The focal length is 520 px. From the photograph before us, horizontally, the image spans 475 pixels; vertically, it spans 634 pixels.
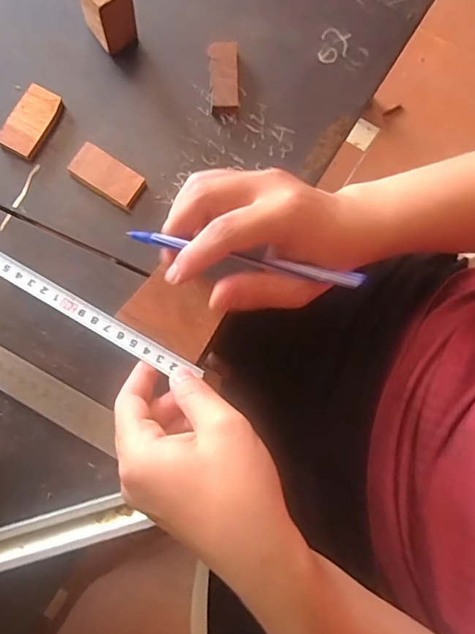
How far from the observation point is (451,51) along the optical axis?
136.7 cm

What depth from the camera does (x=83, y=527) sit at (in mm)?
332

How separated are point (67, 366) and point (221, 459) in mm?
145

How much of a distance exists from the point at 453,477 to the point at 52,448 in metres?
0.27

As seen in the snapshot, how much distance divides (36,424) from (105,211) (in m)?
0.16

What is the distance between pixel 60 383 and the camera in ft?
1.15

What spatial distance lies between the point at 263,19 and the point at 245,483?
1.155 ft

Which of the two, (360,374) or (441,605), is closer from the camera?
(441,605)

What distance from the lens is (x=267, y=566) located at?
26.6 centimetres

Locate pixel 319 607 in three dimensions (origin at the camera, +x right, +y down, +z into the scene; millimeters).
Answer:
(38, 142, 276)

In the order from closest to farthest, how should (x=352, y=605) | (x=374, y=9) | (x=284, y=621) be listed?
(x=284, y=621), (x=352, y=605), (x=374, y=9)

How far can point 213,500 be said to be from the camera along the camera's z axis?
262 millimetres

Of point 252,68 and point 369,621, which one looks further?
point 252,68

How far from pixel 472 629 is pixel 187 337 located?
9.64 inches

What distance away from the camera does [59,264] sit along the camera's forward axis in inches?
14.33

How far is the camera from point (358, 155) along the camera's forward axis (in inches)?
52.05

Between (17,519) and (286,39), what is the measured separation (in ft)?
1.34

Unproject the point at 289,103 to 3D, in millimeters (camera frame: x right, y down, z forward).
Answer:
(37, -167, 399)

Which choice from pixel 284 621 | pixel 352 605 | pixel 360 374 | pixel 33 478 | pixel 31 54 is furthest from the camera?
pixel 360 374

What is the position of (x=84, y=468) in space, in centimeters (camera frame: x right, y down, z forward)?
(-10.6, 10.2, 34.9)

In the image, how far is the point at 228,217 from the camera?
0.937 feet

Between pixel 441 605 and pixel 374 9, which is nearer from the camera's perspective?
pixel 441 605

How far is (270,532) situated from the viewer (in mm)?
270
